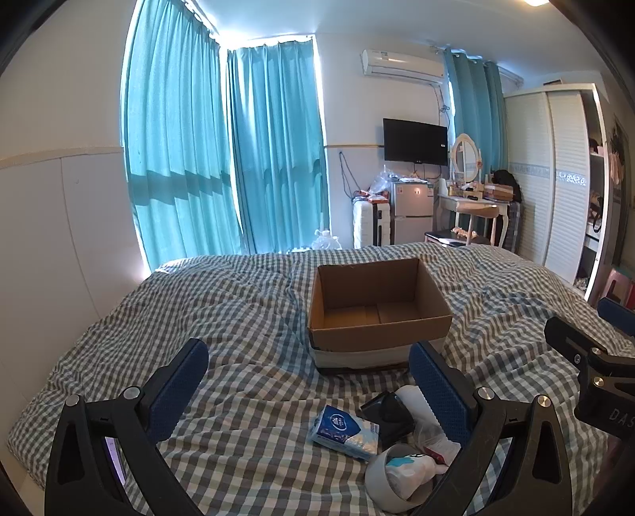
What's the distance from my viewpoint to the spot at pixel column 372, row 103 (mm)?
1926 millimeters.
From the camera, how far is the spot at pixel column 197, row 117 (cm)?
133.3 centimeters.
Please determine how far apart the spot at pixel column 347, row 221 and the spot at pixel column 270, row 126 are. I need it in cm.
125.2 centimeters.
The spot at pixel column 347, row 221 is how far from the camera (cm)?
241.4 centimeters.
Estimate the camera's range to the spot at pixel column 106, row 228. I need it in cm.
61.4 centimeters.
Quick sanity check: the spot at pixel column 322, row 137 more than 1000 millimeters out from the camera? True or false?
True.
